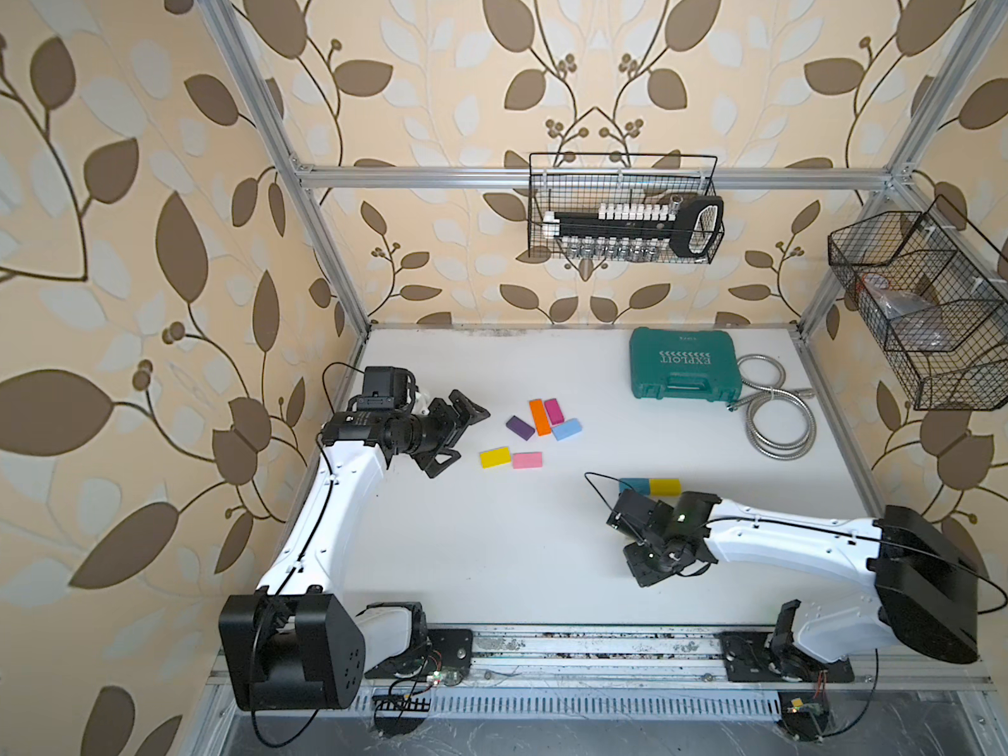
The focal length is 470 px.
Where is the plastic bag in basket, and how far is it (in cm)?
(917, 318), 70.6 cm
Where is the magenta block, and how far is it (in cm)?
(556, 416), 104.8 cm
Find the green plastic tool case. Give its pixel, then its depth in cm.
(665, 363), 108.6 cm
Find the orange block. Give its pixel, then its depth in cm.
(537, 406), 106.6 cm
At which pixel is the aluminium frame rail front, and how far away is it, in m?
(542, 657), 0.756 m
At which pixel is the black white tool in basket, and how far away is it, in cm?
(616, 232), 86.0 cm
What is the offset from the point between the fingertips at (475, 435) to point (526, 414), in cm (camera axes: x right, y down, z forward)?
7.3, -1.5, 24.8
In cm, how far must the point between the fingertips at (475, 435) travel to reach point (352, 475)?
31.1
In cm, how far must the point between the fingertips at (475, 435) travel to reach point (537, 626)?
33.3
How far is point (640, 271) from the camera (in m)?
1.13
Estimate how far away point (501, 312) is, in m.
1.24
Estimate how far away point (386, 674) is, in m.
0.73
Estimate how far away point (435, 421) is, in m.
0.71
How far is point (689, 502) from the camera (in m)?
0.61
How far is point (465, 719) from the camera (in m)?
0.70
